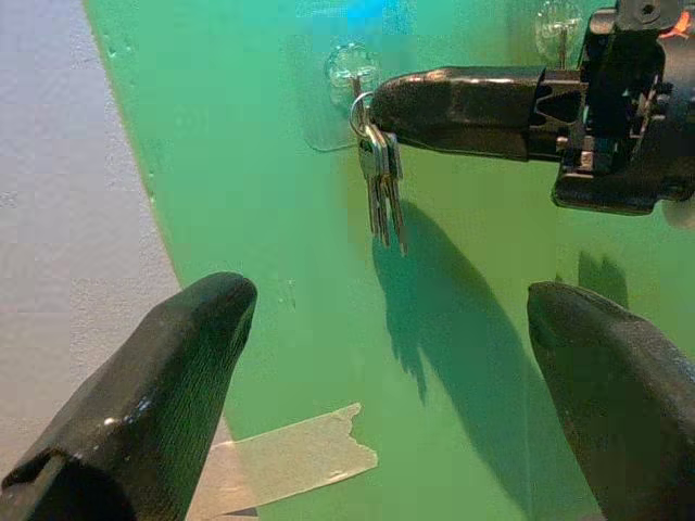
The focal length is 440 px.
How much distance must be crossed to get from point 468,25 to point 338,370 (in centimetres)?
16.9

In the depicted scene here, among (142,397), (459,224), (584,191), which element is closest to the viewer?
(142,397)

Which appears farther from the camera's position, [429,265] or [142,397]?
[429,265]

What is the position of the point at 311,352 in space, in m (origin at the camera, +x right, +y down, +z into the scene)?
(-0.020, 0.047, 0.223)

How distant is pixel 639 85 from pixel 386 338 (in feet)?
0.486

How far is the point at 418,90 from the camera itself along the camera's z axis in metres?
0.149

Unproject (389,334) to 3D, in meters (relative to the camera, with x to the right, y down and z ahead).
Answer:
(0.019, 0.038, 0.223)

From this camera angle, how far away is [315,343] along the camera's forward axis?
22.1 centimetres

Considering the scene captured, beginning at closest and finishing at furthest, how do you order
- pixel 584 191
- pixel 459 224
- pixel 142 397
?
1. pixel 142 397
2. pixel 584 191
3. pixel 459 224

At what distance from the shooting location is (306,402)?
0.763ft

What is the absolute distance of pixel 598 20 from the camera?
0.396ft

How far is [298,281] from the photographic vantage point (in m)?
0.207

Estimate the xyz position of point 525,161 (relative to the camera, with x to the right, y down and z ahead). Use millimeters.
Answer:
(58, -33, 148)

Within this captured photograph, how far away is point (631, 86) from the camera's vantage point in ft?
0.409

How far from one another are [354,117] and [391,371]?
0.129 meters

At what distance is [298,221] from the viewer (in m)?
0.196

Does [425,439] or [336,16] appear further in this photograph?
[425,439]

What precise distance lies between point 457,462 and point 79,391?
239 millimetres

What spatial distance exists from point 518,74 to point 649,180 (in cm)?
5.0

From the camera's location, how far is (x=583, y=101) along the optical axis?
5.19 inches

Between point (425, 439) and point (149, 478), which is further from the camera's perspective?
point (425, 439)

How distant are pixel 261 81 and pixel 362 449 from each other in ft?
0.638

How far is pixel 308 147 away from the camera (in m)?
0.185
